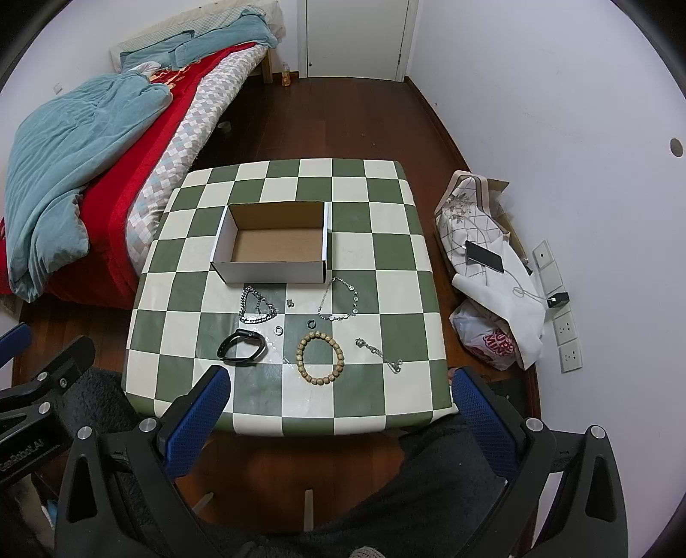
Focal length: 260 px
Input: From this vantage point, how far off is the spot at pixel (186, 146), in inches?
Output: It's 24.7 inches away.
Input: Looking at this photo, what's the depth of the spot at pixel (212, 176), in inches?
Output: 21.8 inches.
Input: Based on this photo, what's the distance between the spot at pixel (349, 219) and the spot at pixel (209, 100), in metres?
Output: Roughly 0.856 metres.
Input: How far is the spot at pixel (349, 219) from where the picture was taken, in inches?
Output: About 19.9 inches.
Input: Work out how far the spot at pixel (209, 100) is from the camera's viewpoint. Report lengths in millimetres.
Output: The depth is 748 millimetres.
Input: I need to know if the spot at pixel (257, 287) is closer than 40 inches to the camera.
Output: Yes.
